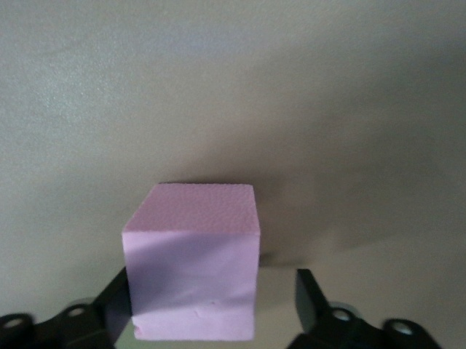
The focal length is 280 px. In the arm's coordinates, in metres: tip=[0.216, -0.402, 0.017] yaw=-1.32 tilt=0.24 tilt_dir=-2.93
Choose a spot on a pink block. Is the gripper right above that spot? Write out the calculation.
Pink block: at (191, 235)
Going straight down, the gripper lands at: (217, 284)
Offset right in the image ~ -0.007 m
Offset up in the image ~ 0.049 m
Image right, in the arm's axes = (cos(yaw), sin(yaw)) = (cos(-1.32), sin(-1.32)) = (0.248, -0.969)
Image up, in the arm's axes = (-sin(yaw), cos(yaw)) = (0.969, 0.248)
Move = offset right * image right + offset up * image up = -0.007 * (0.248, -0.969) + 0.049 * (0.969, 0.248) = (0.046, 0.019) m
Target = tip + move = (0.216, -0.402) + (0.046, 0.019) = (0.262, -0.383) m
Distance to move = sqrt(0.046**2 + 0.019**2) = 0.050 m
Lined up (within 0.02 m)? 0.050 >= 0.02, so no
